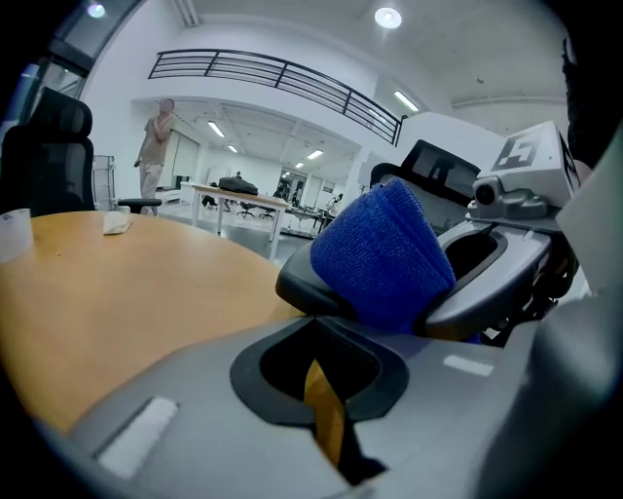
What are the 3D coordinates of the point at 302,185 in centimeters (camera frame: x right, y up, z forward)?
(-39.8, 196.1, 467.3)

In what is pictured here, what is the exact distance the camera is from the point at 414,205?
0.064 metres

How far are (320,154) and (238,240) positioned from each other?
368.5 centimetres

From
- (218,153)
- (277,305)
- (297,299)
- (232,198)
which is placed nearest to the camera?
(297,299)

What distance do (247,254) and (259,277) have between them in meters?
0.082

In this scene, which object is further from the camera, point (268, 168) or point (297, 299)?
point (268, 168)

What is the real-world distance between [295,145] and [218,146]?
313.4 centimetres

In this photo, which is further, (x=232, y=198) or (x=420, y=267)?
(x=232, y=198)

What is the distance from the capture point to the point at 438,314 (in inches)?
2.40

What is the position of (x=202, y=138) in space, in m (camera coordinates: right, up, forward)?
(-4.169, 3.966, 3.991)

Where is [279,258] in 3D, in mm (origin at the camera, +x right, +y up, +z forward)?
(-488, -201, 2043)

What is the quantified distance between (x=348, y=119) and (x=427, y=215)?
10.950 feet

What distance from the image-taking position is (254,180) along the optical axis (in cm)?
494.9

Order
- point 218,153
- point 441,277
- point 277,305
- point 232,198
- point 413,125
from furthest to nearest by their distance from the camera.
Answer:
point 218,153 → point 413,125 → point 232,198 → point 277,305 → point 441,277

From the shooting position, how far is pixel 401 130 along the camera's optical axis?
286.5cm

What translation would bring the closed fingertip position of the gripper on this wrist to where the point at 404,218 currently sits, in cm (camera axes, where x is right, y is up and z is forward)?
(3.6, 6.6, -4.6)

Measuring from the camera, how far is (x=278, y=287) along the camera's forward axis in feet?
0.429

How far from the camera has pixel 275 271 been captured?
26.0 centimetres

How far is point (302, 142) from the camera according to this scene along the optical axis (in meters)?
3.668

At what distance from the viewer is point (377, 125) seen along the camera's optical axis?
2847 millimetres

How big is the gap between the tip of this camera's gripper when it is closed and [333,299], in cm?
1.4

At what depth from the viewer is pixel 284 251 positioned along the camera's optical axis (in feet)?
7.735

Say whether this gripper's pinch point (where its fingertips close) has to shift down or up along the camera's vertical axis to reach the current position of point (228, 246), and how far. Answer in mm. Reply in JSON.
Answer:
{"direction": "up", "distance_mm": 50}

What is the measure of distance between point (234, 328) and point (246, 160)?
622.3 centimetres

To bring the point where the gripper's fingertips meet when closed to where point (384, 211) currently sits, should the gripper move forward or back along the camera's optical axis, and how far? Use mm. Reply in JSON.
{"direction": "back", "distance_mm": 43}

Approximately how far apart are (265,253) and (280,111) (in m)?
2.640

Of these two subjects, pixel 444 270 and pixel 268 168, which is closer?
pixel 444 270
